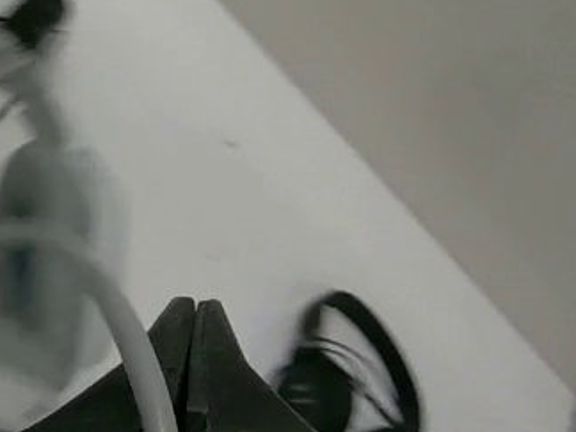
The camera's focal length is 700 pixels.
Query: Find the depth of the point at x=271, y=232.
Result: 66.1 cm
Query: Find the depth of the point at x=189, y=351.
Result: 10.8 cm
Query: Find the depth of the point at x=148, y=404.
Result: 8.6 cm
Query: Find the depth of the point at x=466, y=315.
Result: 80.4 cm
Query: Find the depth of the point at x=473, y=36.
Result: 66.6 cm
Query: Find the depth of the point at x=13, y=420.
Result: 43.5 cm
